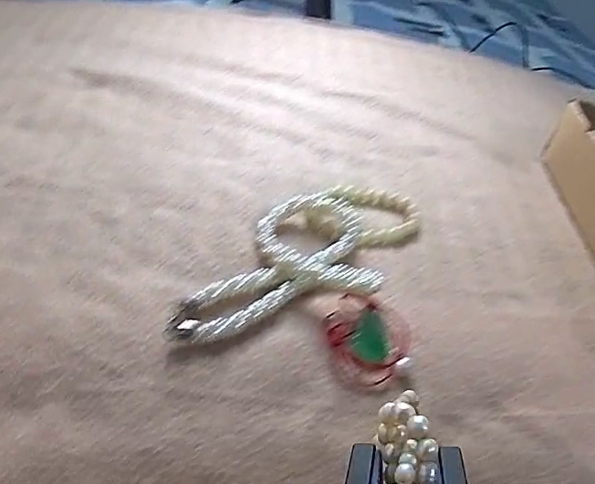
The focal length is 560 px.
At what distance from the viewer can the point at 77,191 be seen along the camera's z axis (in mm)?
311

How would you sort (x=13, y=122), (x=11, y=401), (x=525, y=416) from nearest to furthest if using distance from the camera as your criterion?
1. (x=11, y=401)
2. (x=525, y=416)
3. (x=13, y=122)

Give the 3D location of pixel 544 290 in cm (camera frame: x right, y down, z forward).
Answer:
(15.0, 2.8, 32.0)

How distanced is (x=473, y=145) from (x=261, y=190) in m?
0.199

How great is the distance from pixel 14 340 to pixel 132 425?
7.1cm

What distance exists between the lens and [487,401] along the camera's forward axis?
0.248 metres

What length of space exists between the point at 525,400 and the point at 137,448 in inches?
7.21

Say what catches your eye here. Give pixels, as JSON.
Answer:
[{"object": "bunched pearl bracelet", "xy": [407, 474]}]

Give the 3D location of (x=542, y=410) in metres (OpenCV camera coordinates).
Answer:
(0.119, 0.082, 0.249)

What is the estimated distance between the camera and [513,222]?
37.0 cm

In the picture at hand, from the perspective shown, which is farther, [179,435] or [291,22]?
[291,22]

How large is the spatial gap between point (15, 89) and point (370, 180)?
279 millimetres

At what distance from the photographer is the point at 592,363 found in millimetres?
280

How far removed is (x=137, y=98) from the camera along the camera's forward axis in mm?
397

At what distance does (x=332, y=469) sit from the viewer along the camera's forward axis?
0.211 meters

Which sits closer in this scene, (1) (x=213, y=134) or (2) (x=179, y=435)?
(2) (x=179, y=435)

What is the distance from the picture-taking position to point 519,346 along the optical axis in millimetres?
280

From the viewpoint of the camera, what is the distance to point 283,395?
0.235 m
